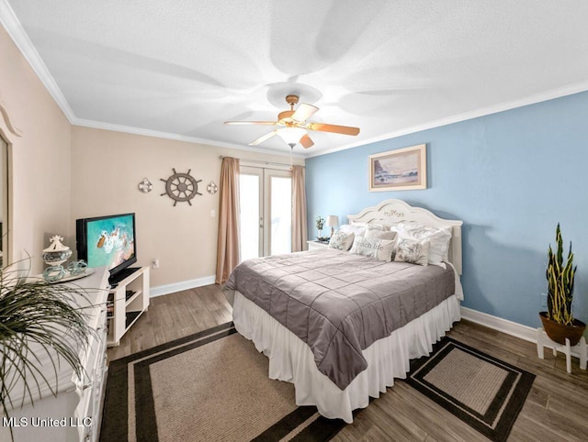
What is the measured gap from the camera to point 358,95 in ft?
8.16

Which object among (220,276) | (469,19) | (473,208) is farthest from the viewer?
(220,276)

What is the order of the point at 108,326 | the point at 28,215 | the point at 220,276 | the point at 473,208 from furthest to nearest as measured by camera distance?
the point at 220,276 > the point at 473,208 > the point at 108,326 > the point at 28,215

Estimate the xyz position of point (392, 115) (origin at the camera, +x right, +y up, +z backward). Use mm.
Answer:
(1234, 1326, -3039)

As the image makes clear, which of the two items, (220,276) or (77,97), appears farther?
(220,276)

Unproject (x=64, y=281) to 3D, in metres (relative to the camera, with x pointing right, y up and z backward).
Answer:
(-1.67, -0.44, -1.78)

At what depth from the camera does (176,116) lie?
3066 millimetres

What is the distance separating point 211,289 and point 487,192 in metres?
4.16

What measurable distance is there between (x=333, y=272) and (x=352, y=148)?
2.79 metres

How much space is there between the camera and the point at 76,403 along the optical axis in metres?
0.86

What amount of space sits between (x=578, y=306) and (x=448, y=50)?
2657mm

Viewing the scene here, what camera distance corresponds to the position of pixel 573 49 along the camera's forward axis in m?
1.77

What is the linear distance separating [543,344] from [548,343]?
44 millimetres

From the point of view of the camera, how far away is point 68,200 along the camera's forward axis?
3.08 meters

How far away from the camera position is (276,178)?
16.7ft

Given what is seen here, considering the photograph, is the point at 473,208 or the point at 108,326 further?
the point at 473,208

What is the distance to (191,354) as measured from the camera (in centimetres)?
238

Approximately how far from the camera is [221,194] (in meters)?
4.32

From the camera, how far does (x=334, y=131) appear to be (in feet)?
7.80

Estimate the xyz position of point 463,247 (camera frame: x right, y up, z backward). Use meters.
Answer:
(2.15, -0.33, -3.09)

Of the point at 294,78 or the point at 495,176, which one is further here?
the point at 495,176

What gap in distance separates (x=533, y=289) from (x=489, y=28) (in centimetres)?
257

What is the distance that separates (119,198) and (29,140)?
5.47 feet
